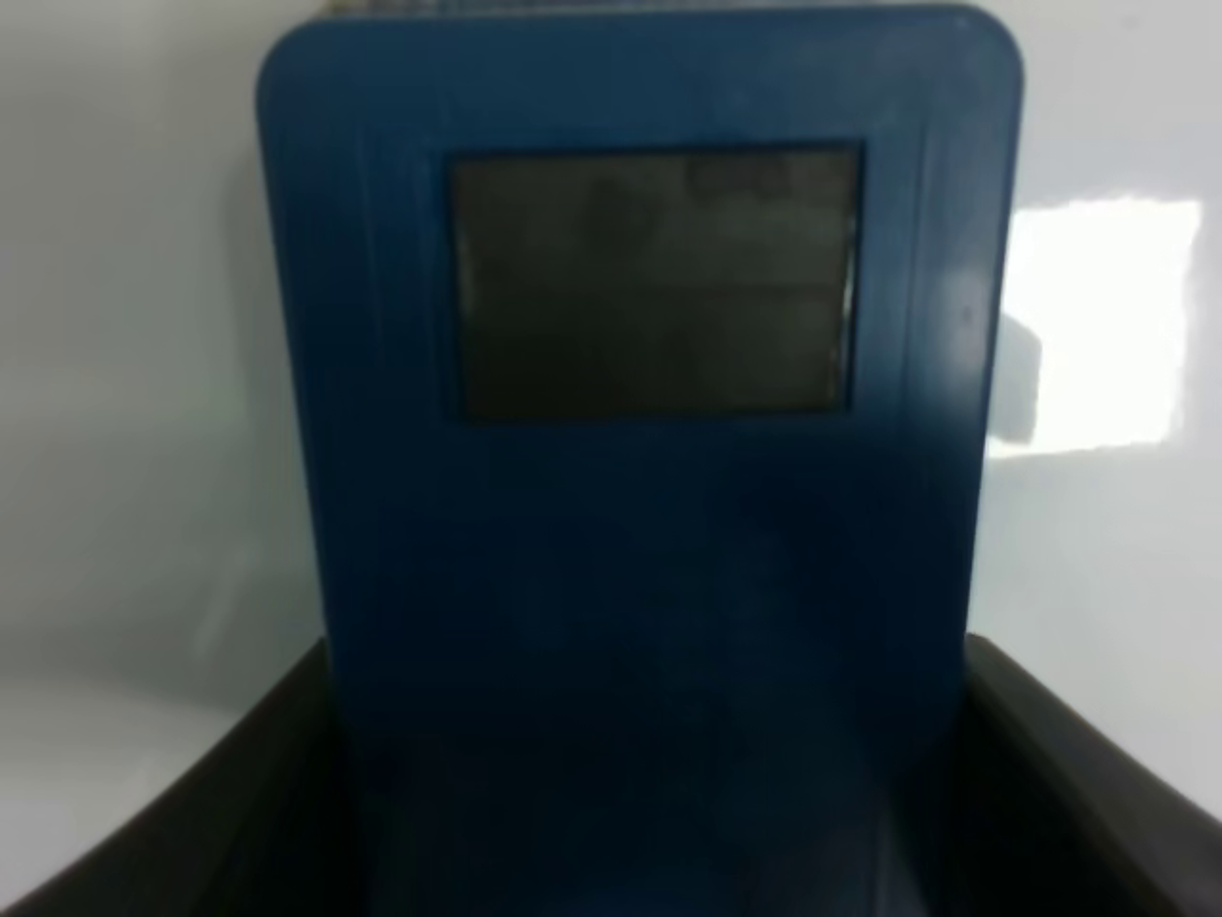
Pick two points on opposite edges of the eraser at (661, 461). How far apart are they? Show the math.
Physical size ≈ 5.1 cm
Opposite edges: (304, 461), (982, 461)
Size in the image = 982 − 304 = 678 px
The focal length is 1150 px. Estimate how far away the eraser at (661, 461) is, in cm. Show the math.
Distance from the camera = focal length × physical size / size in the image = 1150 × 5.1 / 678 = 8.7 cm
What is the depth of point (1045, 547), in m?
0.13
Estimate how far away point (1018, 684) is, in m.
0.10
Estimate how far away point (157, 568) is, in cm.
13.0
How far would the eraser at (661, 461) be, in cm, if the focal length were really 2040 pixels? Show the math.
Distance from the camera = focal length × physical size / size in the image = 2040 × 5.1 / 678 = 15.3 cm
